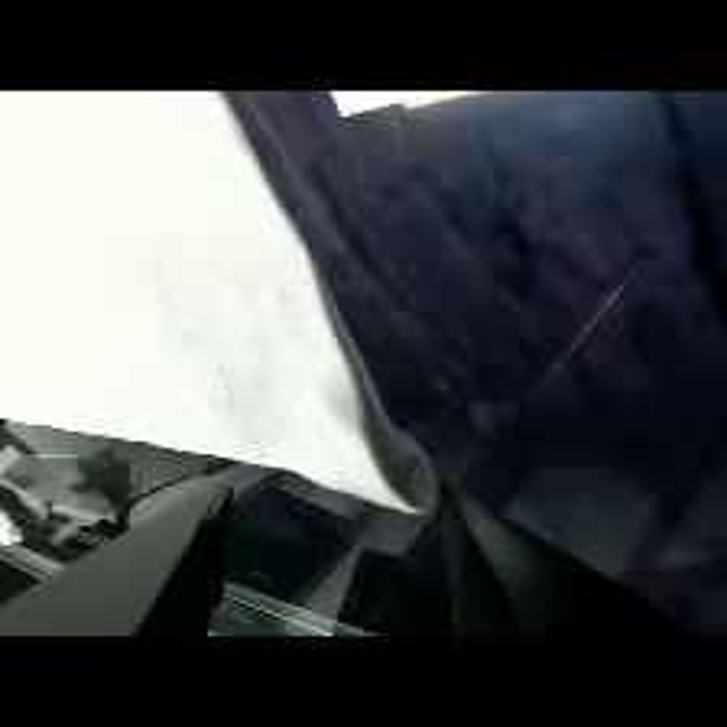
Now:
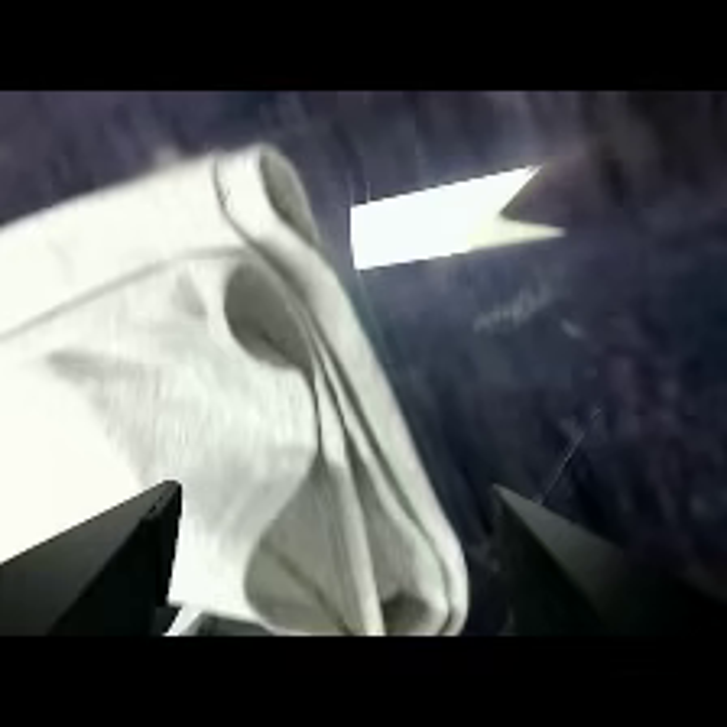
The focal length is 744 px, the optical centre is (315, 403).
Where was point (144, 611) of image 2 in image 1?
on the gripper
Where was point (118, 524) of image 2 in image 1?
on the gripper
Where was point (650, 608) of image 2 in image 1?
on the gripper
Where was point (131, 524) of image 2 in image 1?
on the gripper
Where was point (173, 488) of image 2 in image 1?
on the gripper
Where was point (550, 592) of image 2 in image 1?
on the gripper
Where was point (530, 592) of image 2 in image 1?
on the gripper
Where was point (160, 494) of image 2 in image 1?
on the gripper
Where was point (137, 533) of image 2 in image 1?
on the gripper
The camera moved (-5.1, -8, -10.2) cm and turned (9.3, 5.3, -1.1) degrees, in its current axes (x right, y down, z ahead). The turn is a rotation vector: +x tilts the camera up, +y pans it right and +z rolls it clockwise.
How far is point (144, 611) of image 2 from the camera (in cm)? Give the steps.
Same point in image 1: it moves with the camera, so can't triangulate
Depth ≈ 14.5 cm
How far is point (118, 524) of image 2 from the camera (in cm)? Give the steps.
Same point in image 1: it moves with the camera, so can't triangulate
Depth ≈ 13.6 cm
